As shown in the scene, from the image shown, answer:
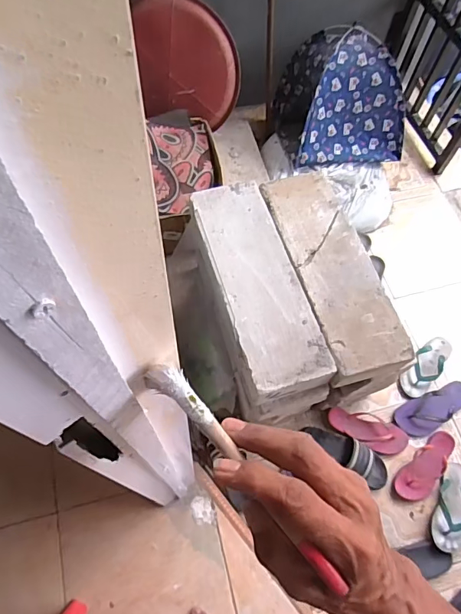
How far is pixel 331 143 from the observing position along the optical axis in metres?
1.686

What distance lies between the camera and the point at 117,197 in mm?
148

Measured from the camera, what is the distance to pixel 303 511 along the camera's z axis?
231 millimetres

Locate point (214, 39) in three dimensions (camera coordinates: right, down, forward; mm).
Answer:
(-56, -912, 1511)

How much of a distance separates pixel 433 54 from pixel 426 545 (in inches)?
70.31

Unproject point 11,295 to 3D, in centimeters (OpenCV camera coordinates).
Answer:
(-6.7, -0.4, 13.5)

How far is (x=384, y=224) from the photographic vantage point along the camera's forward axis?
1.765 meters

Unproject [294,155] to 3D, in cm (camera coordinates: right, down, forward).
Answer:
(24.3, -57.8, 168.3)

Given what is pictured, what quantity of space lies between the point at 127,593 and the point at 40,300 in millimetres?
1197

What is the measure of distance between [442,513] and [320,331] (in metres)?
0.664

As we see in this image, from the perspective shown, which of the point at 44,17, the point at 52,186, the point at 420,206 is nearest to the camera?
the point at 44,17

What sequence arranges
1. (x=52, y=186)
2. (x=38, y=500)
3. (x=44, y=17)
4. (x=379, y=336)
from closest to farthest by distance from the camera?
(x=44, y=17), (x=52, y=186), (x=379, y=336), (x=38, y=500)

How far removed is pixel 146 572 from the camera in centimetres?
110.1

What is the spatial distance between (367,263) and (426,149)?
1.063 m

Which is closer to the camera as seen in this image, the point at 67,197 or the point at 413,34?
the point at 67,197

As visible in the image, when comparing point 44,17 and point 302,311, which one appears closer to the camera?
point 44,17

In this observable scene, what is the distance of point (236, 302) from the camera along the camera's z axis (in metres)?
1.093

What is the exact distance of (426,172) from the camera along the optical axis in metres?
1.927

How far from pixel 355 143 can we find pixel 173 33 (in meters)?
0.774

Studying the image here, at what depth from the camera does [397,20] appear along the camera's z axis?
1844 mm

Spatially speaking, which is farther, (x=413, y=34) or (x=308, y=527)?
(x=413, y=34)

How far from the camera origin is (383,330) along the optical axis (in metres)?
1.080

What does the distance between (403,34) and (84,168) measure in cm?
223.6
